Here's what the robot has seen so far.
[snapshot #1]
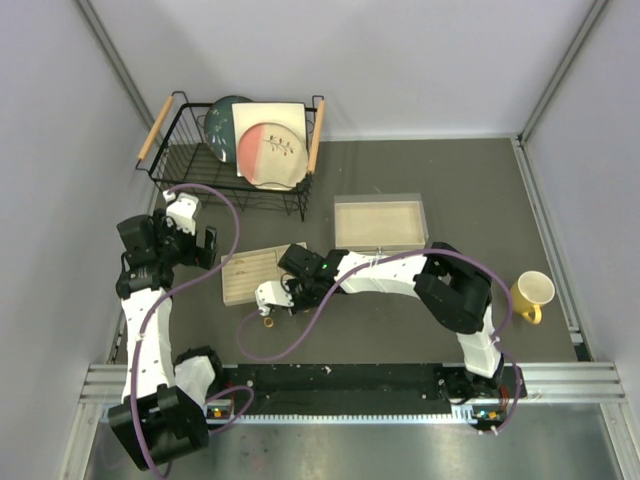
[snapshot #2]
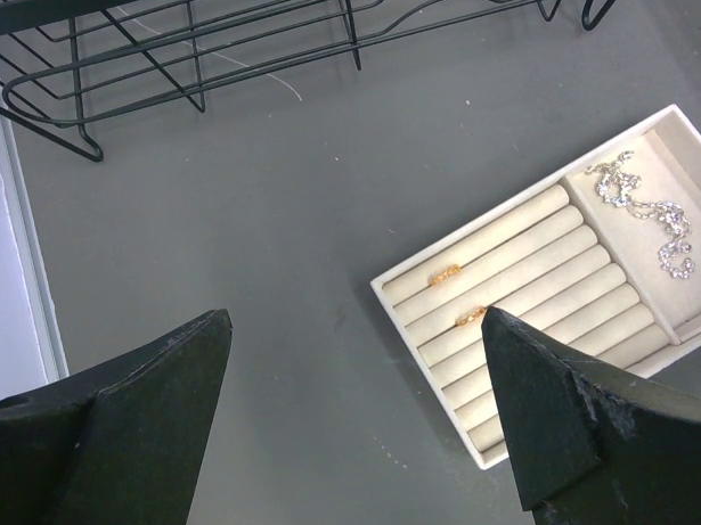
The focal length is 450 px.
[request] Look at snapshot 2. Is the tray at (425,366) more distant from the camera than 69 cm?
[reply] No.
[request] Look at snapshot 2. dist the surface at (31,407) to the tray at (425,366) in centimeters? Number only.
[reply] 24
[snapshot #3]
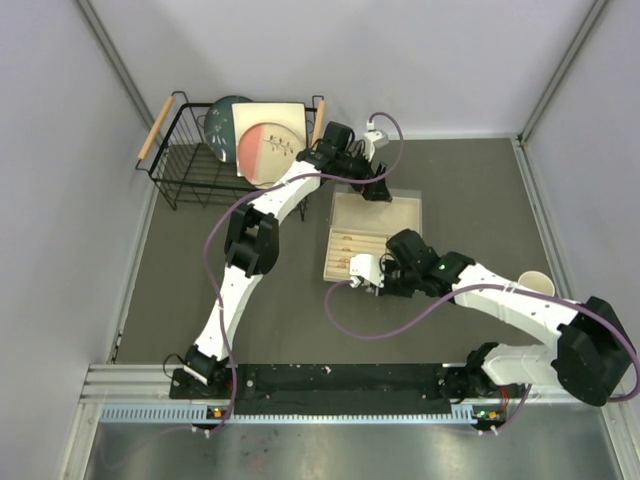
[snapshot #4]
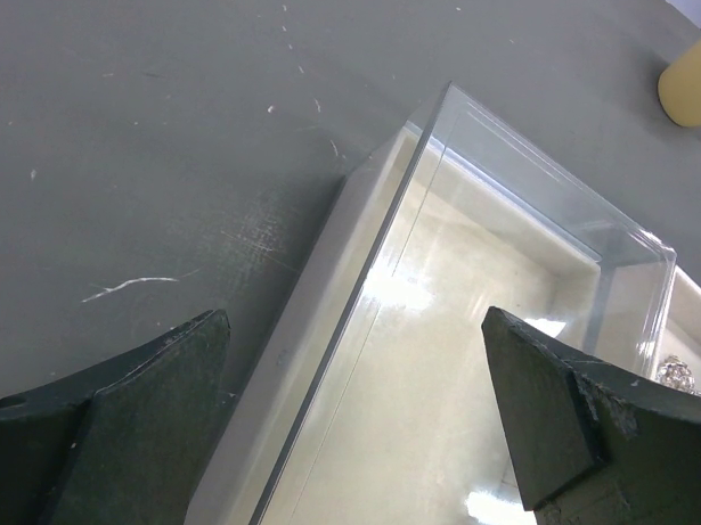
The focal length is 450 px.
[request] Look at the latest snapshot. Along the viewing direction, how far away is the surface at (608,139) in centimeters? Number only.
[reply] 36
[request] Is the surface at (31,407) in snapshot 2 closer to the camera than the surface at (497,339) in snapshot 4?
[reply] Yes.
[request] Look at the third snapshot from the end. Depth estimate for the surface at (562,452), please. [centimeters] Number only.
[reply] 9
